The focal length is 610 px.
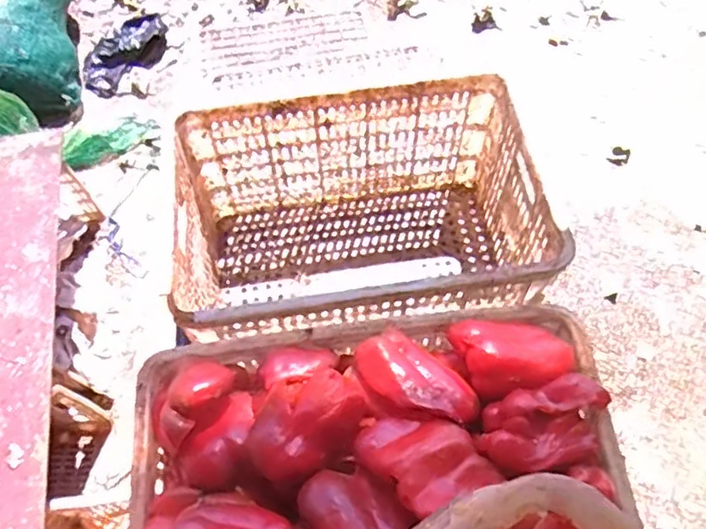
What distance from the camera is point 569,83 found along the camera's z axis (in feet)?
6.55

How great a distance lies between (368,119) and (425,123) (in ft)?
0.33

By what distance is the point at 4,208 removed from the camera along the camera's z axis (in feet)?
4.71

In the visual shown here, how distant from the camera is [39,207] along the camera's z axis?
1435 mm

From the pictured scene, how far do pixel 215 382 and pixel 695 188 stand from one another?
170.6 cm

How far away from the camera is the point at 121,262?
1.79 m

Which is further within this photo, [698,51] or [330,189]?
[698,51]

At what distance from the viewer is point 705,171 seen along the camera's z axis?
1.86 meters

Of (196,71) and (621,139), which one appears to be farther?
(196,71)

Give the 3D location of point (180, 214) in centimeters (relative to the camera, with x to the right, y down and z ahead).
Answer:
(-24.2, -7.0, 85.5)

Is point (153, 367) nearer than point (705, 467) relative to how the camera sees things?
Yes

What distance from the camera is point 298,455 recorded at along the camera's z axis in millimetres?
605

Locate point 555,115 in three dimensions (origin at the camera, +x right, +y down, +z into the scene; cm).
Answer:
(64.5, -47.5, 194.2)

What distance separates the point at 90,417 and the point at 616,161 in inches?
64.76

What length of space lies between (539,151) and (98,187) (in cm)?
133.0

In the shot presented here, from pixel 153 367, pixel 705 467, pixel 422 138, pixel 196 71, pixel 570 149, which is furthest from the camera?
pixel 196 71

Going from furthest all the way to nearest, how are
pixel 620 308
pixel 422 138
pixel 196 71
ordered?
pixel 196 71 → pixel 620 308 → pixel 422 138

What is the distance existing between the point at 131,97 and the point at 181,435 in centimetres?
173.7

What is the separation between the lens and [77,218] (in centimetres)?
172.9

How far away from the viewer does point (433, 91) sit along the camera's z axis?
940 mm

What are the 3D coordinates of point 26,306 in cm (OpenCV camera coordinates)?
(-69.3, 9.0, 130.0)

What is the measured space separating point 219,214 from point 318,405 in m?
0.59

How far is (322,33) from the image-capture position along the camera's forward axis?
177.5 cm
